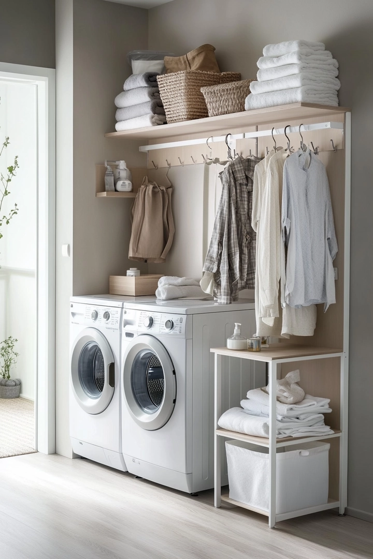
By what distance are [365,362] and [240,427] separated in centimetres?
63

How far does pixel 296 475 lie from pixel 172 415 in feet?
2.14

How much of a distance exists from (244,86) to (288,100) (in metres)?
0.38

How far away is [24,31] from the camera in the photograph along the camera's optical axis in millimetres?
4008

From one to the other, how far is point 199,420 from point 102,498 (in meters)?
0.60

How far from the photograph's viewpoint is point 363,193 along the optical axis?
10.1 ft

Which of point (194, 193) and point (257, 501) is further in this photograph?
point (194, 193)

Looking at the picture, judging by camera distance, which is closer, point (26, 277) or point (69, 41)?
point (69, 41)

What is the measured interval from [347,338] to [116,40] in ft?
7.56

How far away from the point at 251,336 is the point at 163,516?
0.99 metres

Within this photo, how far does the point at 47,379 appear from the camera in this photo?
13.7 feet

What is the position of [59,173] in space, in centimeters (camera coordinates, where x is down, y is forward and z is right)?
(-63, 412, -75)

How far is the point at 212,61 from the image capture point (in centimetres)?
378

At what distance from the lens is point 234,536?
2906 millimetres

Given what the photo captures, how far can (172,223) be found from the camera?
4.17m

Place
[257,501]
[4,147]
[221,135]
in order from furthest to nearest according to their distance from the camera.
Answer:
[4,147] > [221,135] > [257,501]

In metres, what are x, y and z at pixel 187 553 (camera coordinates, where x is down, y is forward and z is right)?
(1.08, 2.74, 0.00)

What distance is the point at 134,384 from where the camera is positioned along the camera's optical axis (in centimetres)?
359

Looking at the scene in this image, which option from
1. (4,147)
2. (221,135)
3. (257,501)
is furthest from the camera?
(4,147)

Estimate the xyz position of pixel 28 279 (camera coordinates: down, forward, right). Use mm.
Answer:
(-2, 4746, -1075)

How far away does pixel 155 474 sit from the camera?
349 cm

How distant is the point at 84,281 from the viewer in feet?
13.4

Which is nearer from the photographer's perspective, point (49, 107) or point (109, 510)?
point (109, 510)
